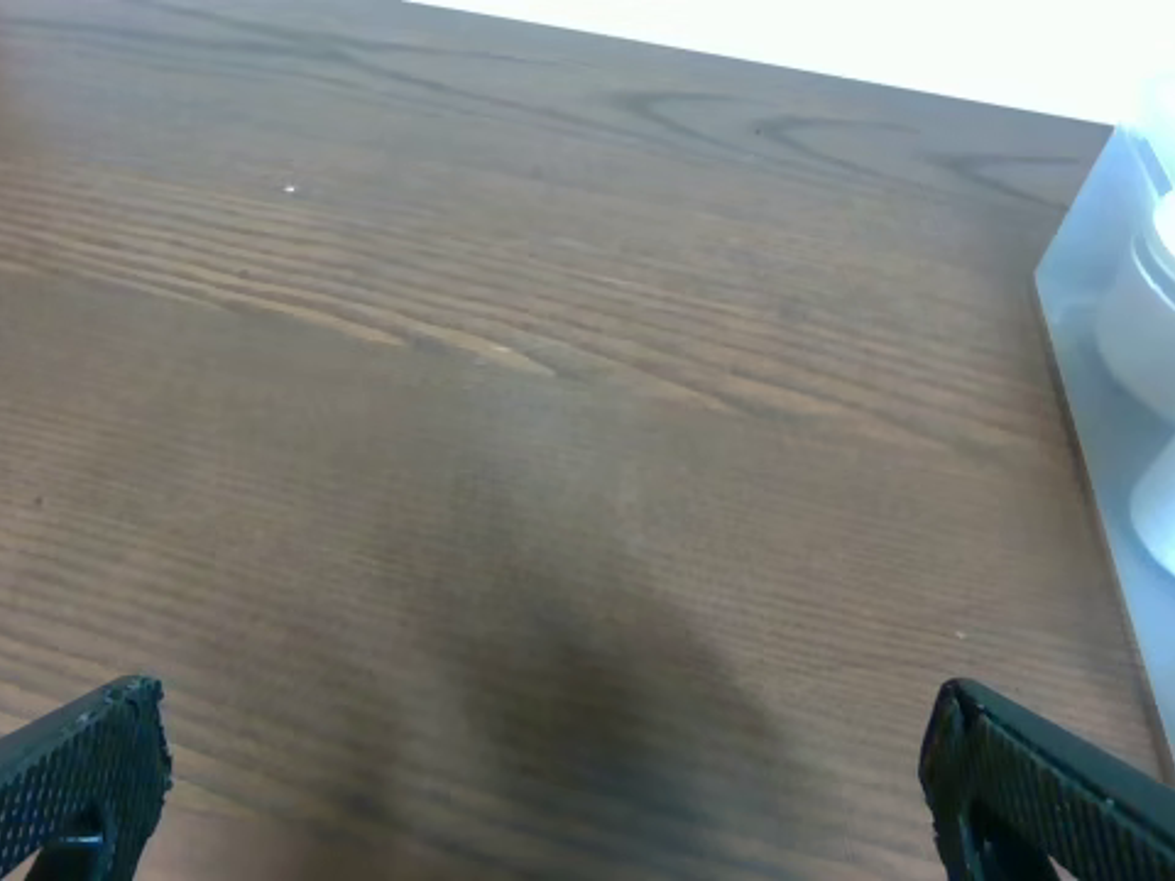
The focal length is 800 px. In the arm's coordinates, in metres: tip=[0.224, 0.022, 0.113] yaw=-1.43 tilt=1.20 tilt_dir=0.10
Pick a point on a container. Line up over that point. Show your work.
Container: pixel (1173, 277)
Spot straight below the gripper: below the image
Offset right in the image ~ 0.222 m
Offset up in the image ~ 0.185 m
Image right, in the arm's axes = (cos(yaw), sin(yaw)) = (cos(-1.43), sin(-1.43)) = (0.140, -0.990)
Image up, in the arm's axes = (-sin(yaw), cos(yaw)) = (0.990, 0.140)
Move = offset right * image right + offset up * image up = 0.222 * (0.140, -0.990) + 0.185 * (0.990, 0.140) = (0.214, -0.194) m
Target = tip + move = (0.224, 0.022) + (0.214, -0.194) = (0.438, -0.172) m
Length of the move = sqrt(0.214**2 + (-0.194)**2) = 0.289 m
Lined up before moving (within 0.02 m)? 0.289 >= 0.02, so no
